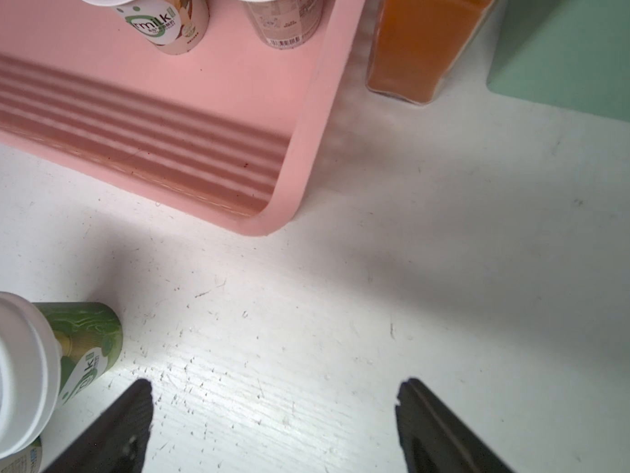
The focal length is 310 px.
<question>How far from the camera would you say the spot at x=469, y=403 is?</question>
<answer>roughly 190 mm</answer>
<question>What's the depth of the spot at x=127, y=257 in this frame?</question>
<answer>roughly 199 mm</answer>
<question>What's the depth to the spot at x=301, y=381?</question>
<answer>roughly 192 mm</answer>
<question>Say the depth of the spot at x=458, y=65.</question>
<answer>roughly 199 mm</answer>
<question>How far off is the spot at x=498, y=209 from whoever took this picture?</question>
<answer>roughly 194 mm</answer>
